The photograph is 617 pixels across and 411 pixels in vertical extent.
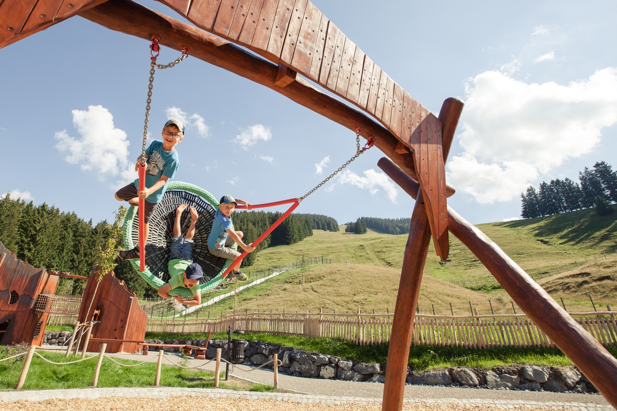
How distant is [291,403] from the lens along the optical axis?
7703 mm

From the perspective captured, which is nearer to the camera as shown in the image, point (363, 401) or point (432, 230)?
point (432, 230)

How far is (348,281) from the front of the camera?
32562 mm

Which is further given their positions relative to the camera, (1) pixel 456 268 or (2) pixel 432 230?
(1) pixel 456 268

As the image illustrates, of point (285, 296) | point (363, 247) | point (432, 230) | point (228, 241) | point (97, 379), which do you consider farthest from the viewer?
point (363, 247)

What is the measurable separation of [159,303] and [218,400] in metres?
33.9

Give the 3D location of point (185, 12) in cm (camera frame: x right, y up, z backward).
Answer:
(-58, 92, -155)

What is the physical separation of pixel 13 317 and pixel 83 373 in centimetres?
722

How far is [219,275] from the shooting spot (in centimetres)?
337

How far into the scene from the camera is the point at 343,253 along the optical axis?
6150 centimetres

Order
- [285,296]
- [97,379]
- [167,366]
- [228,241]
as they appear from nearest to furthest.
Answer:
1. [228,241]
2. [97,379]
3. [167,366]
4. [285,296]

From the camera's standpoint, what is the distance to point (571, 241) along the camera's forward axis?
47.9 metres

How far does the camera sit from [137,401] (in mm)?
6828

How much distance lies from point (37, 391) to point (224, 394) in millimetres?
3897

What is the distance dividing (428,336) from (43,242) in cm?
3965

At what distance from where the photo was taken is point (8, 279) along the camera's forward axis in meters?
12.5

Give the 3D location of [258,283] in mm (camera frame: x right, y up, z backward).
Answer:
(-6055, -9307, -39219)

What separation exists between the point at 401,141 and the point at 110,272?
49.3 ft

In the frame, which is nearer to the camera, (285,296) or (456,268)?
(285,296)

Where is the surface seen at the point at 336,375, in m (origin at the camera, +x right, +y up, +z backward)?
(1.06, -6.48, -12.42)

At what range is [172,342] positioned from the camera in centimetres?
2053

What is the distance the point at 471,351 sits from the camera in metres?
11.1

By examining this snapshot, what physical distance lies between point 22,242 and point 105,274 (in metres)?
29.9
